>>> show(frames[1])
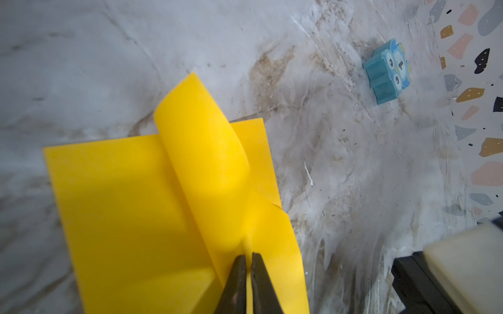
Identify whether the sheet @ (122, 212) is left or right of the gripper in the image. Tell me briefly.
Should be left.

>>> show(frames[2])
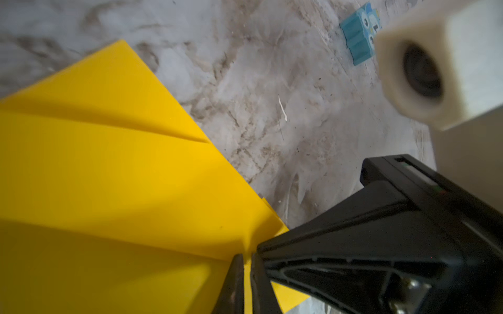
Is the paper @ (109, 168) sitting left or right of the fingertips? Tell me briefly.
Left, that's it.

